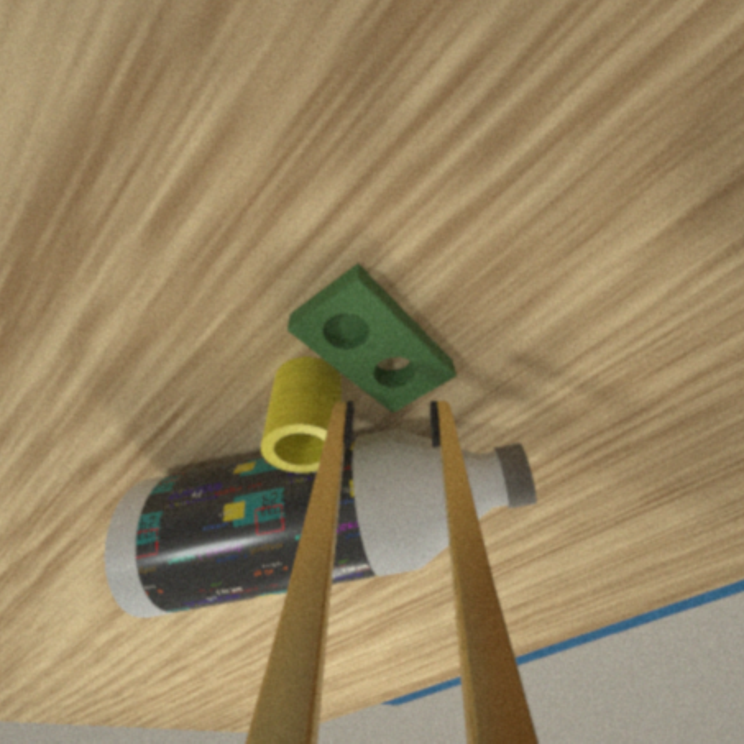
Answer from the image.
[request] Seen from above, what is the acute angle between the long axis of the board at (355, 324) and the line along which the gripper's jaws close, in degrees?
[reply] 52
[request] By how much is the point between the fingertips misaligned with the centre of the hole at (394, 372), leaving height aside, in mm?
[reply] 19
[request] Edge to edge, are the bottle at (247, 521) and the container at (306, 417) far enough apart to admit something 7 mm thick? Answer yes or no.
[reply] Yes
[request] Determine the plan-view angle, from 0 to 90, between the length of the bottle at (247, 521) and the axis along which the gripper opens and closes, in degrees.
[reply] 13
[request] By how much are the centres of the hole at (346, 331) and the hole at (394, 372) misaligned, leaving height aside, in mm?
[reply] 31
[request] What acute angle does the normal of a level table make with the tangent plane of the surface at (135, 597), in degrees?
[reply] 70
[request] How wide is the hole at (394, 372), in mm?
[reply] 19
